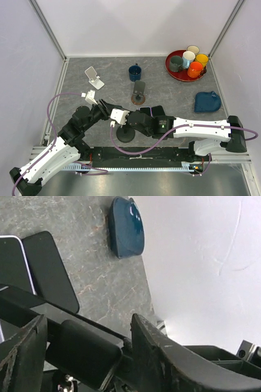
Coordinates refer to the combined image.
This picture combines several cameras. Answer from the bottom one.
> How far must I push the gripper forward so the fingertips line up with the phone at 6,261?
Looks like 18.6 cm.
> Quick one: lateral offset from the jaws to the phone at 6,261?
11.3 cm to the left, approximately.
